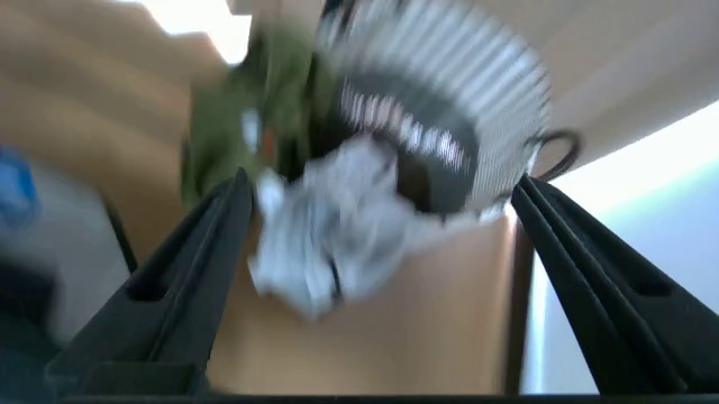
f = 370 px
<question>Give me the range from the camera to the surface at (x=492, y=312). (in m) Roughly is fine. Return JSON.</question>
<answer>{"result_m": 0.90}</answer>
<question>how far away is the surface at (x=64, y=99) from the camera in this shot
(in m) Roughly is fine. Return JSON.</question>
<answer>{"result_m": 0.74}</answer>
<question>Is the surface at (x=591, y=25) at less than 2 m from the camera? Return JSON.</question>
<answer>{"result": true}</answer>
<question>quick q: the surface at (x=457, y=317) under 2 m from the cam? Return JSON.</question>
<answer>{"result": true}</answer>
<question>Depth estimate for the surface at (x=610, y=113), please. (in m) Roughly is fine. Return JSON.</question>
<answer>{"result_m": 0.88}</answer>
